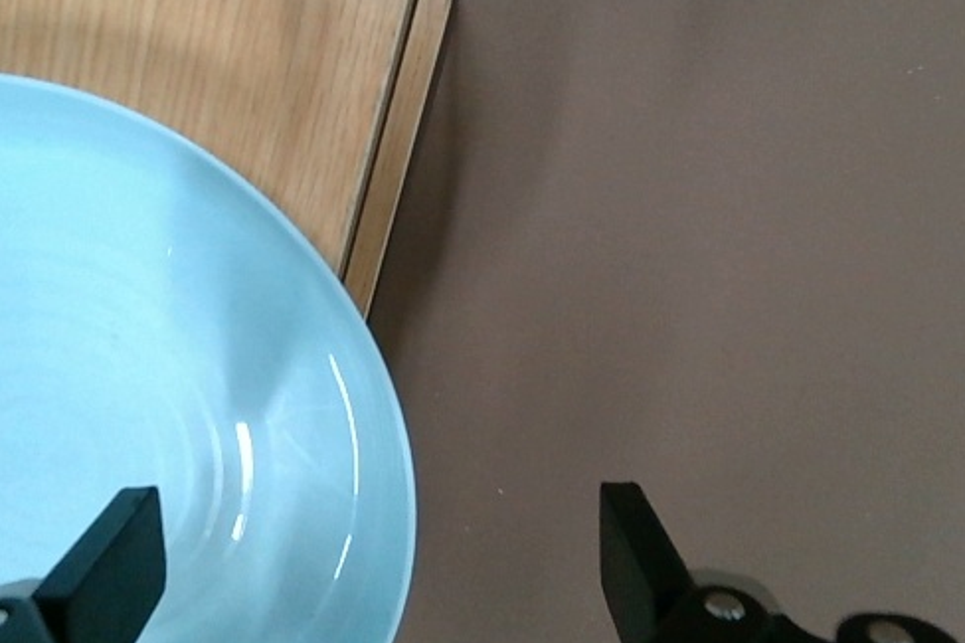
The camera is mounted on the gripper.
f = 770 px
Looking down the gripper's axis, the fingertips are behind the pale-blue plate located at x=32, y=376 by 0.019 m.
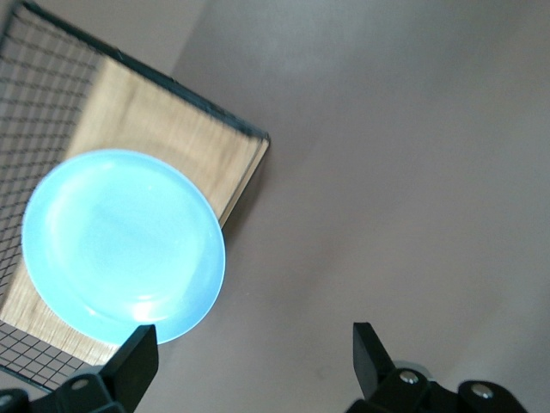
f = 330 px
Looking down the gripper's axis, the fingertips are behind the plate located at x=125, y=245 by 0.152 m.
